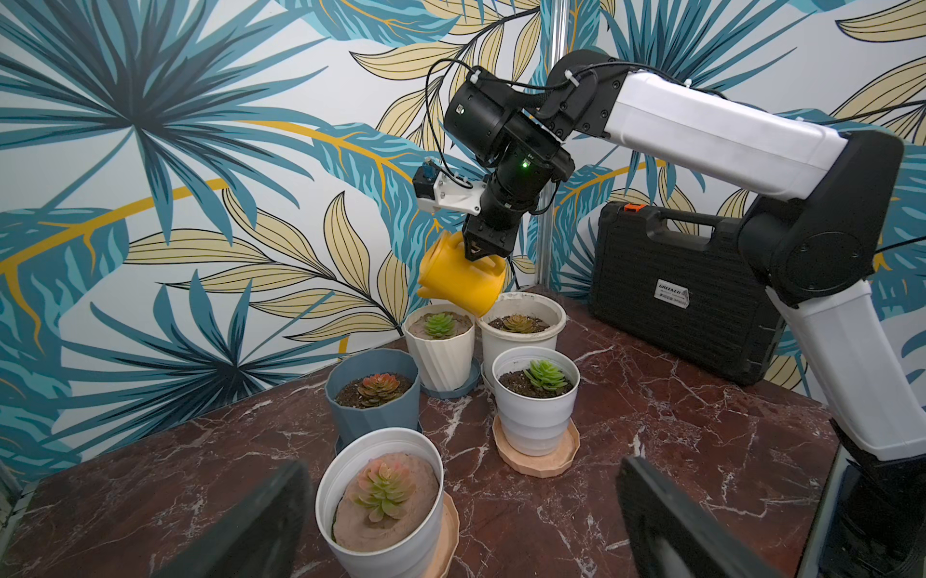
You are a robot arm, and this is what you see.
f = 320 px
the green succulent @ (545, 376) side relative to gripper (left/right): right
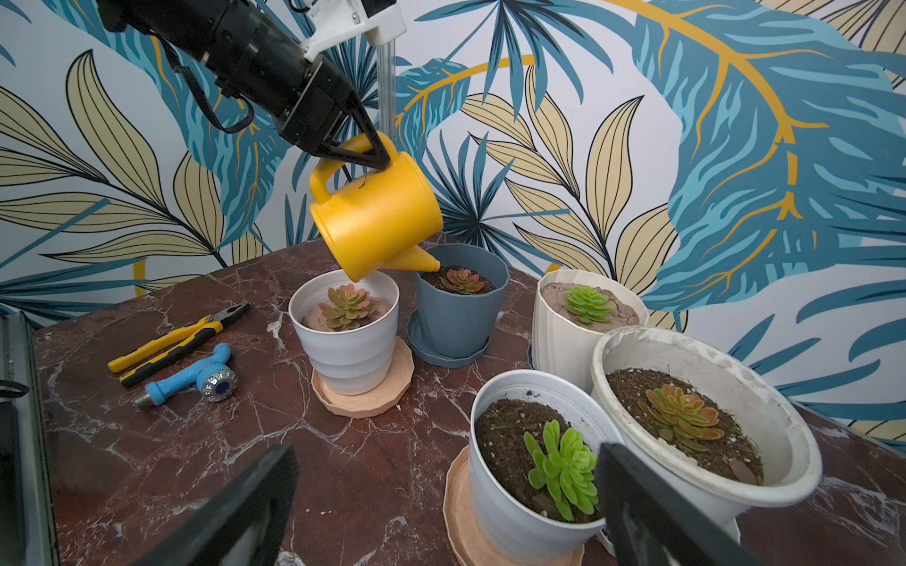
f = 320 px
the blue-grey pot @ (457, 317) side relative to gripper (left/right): right
